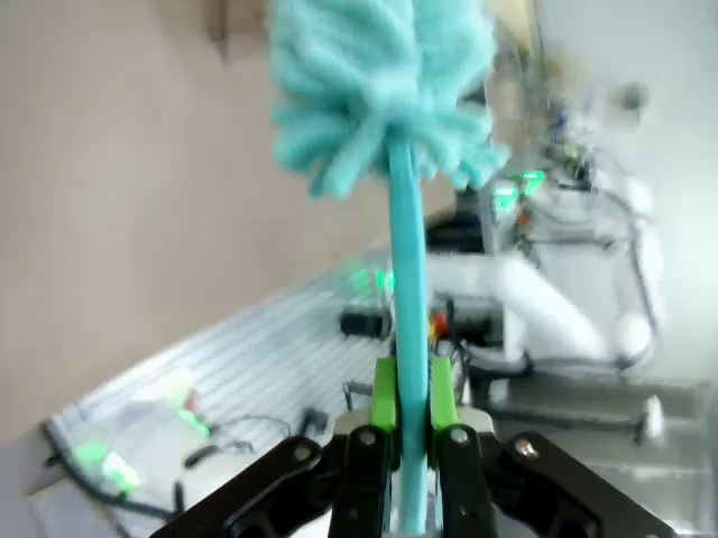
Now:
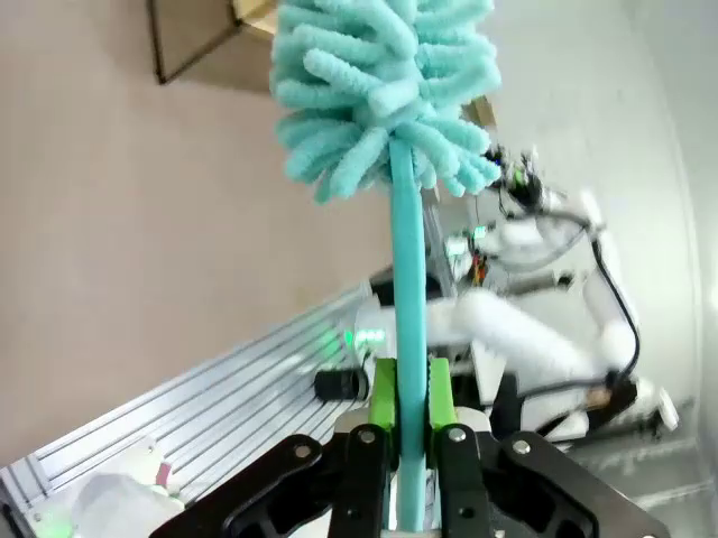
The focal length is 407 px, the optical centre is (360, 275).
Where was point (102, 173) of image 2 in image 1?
[147, 141]
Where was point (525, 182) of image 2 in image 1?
[575, 157]
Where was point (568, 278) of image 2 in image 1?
[608, 243]
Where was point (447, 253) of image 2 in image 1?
[492, 194]
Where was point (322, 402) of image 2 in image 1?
[345, 336]
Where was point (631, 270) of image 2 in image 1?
[673, 241]
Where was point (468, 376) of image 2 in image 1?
[495, 316]
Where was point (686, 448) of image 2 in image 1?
[692, 429]
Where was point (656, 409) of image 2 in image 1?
[642, 417]
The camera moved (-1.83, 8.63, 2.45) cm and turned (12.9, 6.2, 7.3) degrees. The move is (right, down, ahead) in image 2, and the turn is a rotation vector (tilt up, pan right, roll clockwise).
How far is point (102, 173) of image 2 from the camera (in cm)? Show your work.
In image 1: (147, 141)
Lens distortion: too large to triangulate
Estimated depth ≈ 38.4 cm
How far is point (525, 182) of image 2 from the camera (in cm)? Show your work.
In image 1: (575, 157)
Lens distortion: too large to triangulate
Estimated depth ≈ 97.3 cm
